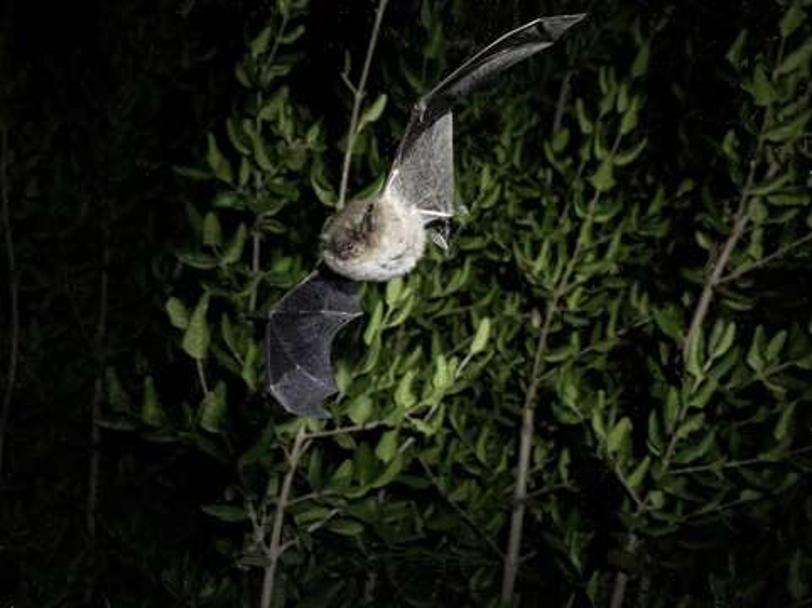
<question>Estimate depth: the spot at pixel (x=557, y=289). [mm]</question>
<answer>573 mm.</answer>
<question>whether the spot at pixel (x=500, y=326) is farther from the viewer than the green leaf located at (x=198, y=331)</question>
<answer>Yes.</answer>
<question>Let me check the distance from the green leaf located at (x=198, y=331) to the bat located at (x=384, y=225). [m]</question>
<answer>0.094 m.</answer>
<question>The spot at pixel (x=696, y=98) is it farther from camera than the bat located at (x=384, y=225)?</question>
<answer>Yes.</answer>
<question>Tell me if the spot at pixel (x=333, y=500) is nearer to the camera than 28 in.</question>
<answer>Yes.</answer>
